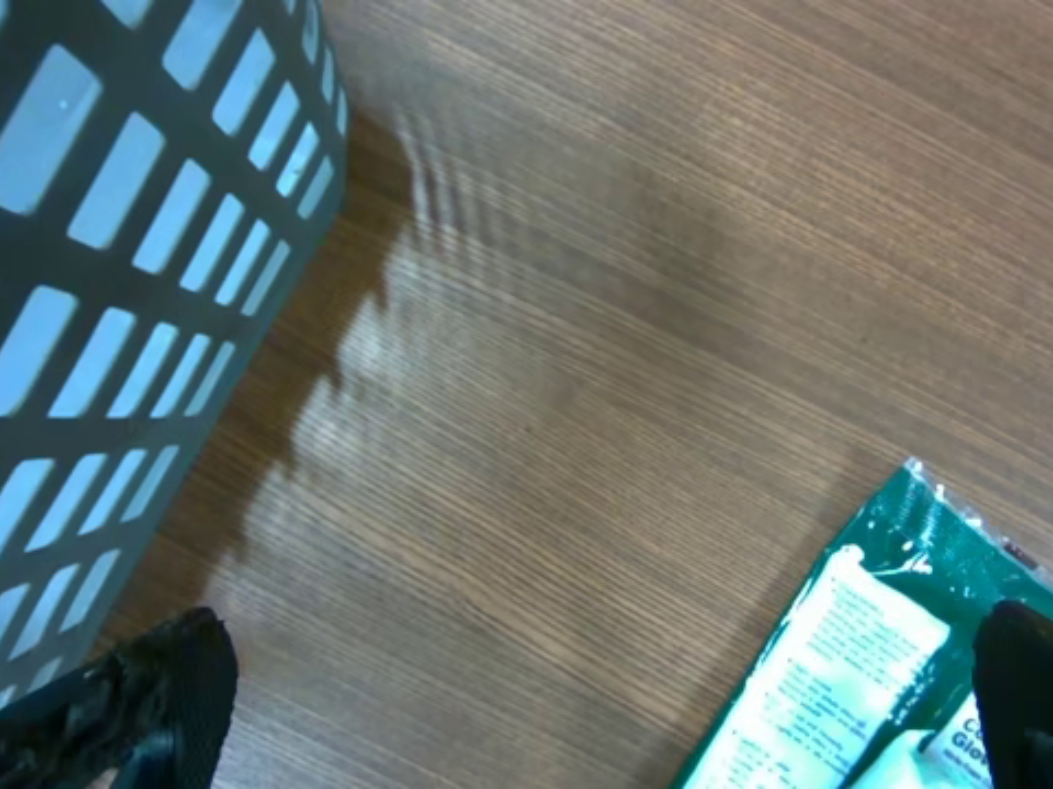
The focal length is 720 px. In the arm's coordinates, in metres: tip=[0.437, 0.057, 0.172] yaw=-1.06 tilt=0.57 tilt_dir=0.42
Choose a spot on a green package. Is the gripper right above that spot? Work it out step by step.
Green package: at (850, 715)
Spot straight below the gripper: (572, 535)
Error right in the image ≈ 0.105 m
Error up in the image ≈ -0.066 m
Image right, in the arm's axes = (cos(yaw), sin(yaw)) = (cos(-1.06), sin(-1.06)) = (0.489, -0.872)
Image up, in the arm's axes = (-sin(yaw), cos(yaw)) = (0.872, 0.489)
Move = error right × image right + error up × image up = 0.105 × (0.489, -0.872) + (-0.066) × (0.872, 0.489) = (-0.006, -0.124) m
New position = tip + move = (0.437, 0.057) + (-0.006, -0.124) = (0.431, -0.067) m
Length of the move = √((-0.006)² + (-0.124)²) = 0.124 m
Lined up (within 0.02 m)? 0.124 ≥ 0.02, so no
